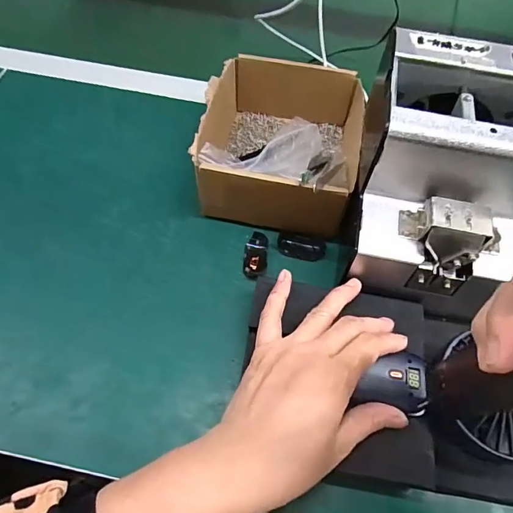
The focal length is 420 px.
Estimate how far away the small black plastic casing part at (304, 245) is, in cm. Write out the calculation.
Endpoints: (277, 241), (325, 252)
True size ≈ 4.8 cm
Apparent size = √((325 - 277)² + (252 - 241)²) = 49 px
Depth = focal length × true size / apparent size = 420 × 4.8 / 49 = 41.1 cm
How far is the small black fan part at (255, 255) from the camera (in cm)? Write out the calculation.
Endpoints: (257, 231), (253, 279)
True size ≈ 4.5 cm
Apparent size = √((257 - 253)² + (279 - 231)²) = 48 px
Depth = focal length × true size / apparent size = 420 × 4.5 / 48 = 39.4 cm
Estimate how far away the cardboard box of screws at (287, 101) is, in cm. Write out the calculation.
Endpoints: (188, 148), (357, 175)
True size ≈ 17.5 cm
Apparent size = √((357 - 188)² + (175 - 148)²) = 171 px
Depth = focal length × true size / apparent size = 420 × 17.5 / 171 = 43.0 cm
